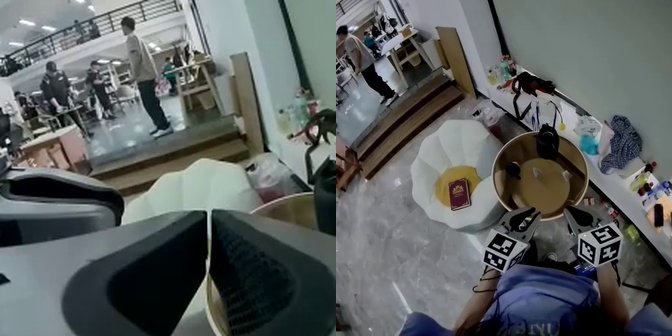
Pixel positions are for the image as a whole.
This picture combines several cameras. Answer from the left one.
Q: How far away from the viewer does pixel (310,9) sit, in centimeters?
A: 81.7 centimeters
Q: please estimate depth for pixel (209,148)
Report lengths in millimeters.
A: 2400 millimeters
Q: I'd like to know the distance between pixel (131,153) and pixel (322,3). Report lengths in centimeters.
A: 245.4 centimeters
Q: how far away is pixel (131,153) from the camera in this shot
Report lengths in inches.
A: 109.7 inches
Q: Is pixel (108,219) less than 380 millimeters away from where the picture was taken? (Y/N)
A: Y
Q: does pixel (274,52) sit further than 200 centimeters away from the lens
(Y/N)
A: N
